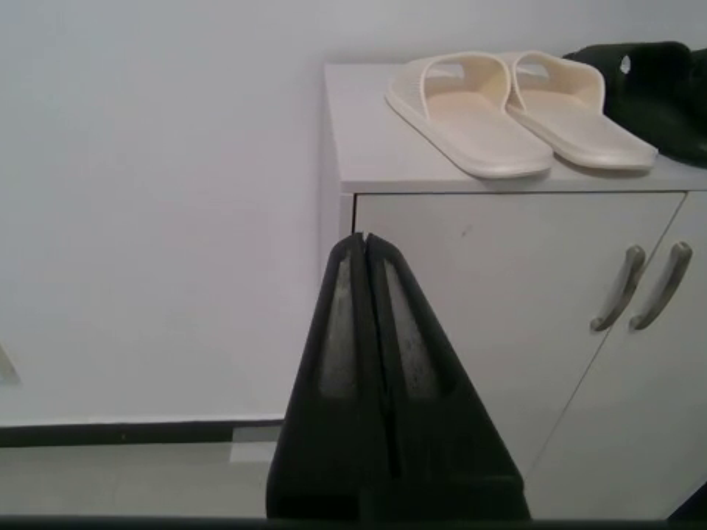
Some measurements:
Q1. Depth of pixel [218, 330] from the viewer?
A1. about 72.1 cm

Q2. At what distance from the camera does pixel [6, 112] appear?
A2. about 49.3 cm

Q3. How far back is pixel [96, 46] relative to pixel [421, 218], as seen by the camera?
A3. about 14.8 cm

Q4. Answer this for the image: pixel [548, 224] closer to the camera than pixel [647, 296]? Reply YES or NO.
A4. YES

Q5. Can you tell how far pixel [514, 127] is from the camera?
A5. about 34.7 cm

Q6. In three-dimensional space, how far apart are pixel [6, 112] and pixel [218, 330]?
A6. about 38.9 cm

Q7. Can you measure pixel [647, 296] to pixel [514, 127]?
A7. about 18.6 cm

